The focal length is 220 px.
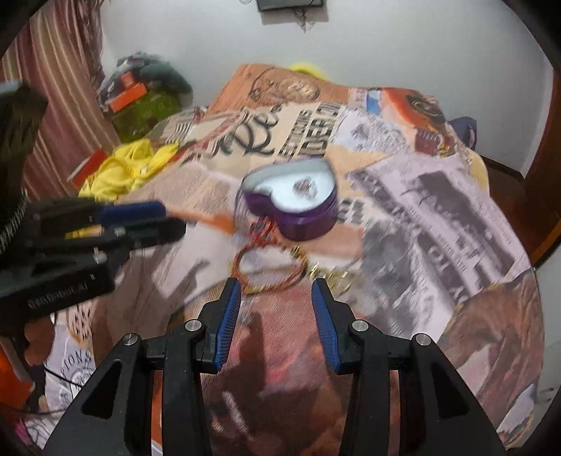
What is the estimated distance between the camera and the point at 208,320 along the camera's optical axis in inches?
3.29

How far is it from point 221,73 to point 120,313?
65.29 inches

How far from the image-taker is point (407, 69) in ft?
2.814

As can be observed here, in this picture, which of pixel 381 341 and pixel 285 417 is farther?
pixel 285 417

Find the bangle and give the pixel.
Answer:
(269, 270)

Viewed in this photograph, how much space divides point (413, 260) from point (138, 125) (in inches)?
69.01

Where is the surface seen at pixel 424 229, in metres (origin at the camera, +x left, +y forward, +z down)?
(-0.145, 0.171, -0.002)

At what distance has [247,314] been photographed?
0.150 meters

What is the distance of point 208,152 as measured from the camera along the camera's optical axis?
1.023ft

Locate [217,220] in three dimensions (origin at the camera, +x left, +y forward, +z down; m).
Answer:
(0.054, 0.206, -0.012)

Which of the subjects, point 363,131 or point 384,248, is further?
point 363,131

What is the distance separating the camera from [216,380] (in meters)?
0.112

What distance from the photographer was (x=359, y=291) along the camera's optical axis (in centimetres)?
15.5

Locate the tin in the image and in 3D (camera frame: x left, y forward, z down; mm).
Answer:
(291, 203), at (-16, 192, -25)

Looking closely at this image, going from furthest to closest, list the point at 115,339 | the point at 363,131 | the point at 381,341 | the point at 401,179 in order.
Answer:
the point at 363,131 → the point at 401,179 → the point at 115,339 → the point at 381,341

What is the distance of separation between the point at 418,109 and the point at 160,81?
1622 millimetres

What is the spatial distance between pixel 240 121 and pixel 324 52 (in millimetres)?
1069

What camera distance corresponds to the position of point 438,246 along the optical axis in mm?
154

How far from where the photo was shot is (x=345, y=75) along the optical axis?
1.061 metres
